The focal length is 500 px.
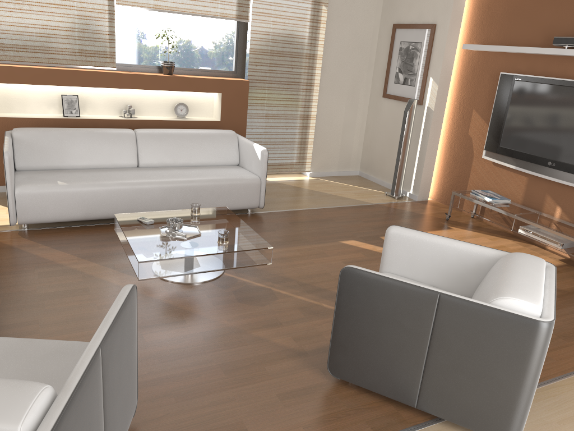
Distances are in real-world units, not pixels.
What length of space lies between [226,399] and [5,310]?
150 centimetres

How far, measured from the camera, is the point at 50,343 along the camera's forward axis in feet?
6.57

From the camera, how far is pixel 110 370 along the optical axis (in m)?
1.68

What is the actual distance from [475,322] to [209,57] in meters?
4.64

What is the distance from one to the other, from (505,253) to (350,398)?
3.70ft

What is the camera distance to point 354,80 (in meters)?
6.47

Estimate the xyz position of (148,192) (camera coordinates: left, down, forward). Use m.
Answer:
(1.21, -0.20, 4.37)

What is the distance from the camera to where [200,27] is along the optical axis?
5.62m

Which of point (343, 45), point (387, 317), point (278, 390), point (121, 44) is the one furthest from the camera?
point (343, 45)

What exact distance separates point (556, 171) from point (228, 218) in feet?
9.98

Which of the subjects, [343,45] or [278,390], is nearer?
[278,390]

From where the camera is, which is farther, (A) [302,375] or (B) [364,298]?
(A) [302,375]

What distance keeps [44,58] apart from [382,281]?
13.7 ft

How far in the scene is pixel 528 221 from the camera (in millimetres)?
4446

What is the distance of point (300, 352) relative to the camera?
277cm

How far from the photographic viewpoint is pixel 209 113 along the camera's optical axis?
5887 mm

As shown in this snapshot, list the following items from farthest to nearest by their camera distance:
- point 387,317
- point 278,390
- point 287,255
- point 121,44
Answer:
1. point 121,44
2. point 287,255
3. point 278,390
4. point 387,317

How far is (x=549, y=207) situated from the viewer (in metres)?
4.74

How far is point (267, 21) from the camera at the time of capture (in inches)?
223

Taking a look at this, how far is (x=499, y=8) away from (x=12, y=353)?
5.23 m

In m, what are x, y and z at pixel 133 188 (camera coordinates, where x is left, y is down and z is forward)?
(1.32, -0.23, 4.29)

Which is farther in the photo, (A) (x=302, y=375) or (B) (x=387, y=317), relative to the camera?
(A) (x=302, y=375)

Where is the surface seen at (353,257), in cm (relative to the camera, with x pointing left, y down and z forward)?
(-55, 35, 414)
